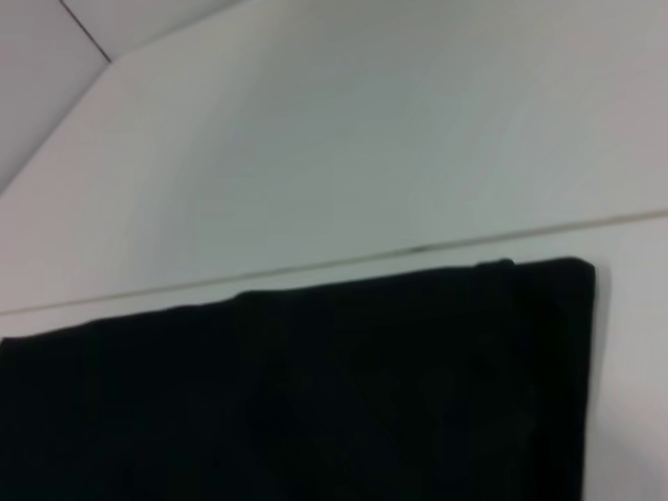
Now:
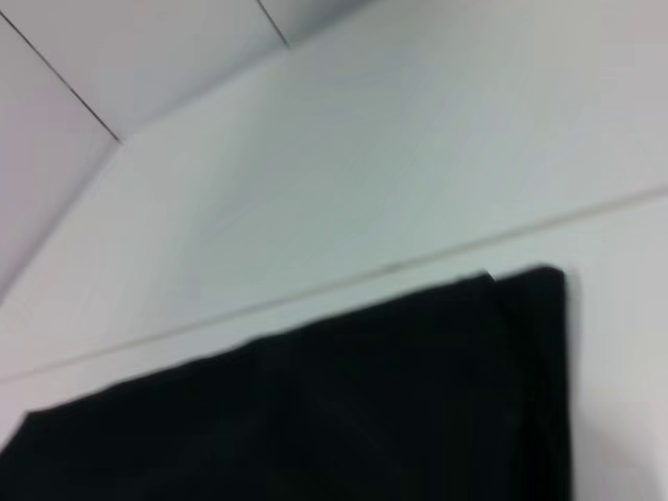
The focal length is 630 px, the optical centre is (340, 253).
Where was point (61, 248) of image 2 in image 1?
[39, 175]
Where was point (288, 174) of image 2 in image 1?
[297, 121]
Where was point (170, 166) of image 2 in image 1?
[163, 94]
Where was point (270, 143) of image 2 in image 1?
[277, 81]
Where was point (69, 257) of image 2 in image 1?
[48, 187]
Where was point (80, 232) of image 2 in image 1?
[61, 159]
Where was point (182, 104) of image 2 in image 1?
[177, 23]
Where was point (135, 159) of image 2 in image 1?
[123, 81]
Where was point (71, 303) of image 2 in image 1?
[50, 241]
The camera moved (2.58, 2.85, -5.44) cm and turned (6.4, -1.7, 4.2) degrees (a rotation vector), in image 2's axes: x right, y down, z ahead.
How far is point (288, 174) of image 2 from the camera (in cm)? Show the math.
Same point in image 1: (297, 121)
Lens distortion: small
Corrected for the turn = (297, 121) rotated by (-6.4, 1.7, -4.2) degrees = (309, 196)
Shift in y = 196 - 174 = 22 px
Pixels from centre = 196 - 253 = -57 px
Depth = (focal length × move down - pixels from centre × move ahead) / shift = (630 × 2.85 - (-57) × (-5.44)) / 22 = (1795.5 - 310.08) / 22 = 1485.42 / 22 = 67.5 cm
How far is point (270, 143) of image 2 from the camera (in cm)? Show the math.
Same point in image 1: (277, 81)
Lens distortion: small
Corrected for the turn = (277, 81) rotated by (-6.4, 1.7, -4.2) degrees = (288, 159)
Shift in x = 288 - 270 = 18 px
Pixels from centre = 288 - 340 = -52 px
Depth = (focal length × move right - pixels from centre × move ahead) / shift = (630 × 2.58 - (-52) × (-5.44)) / 18 = (1625.4 - 282.88) / 18 = 1342.52 / 18 = 74.6 cm
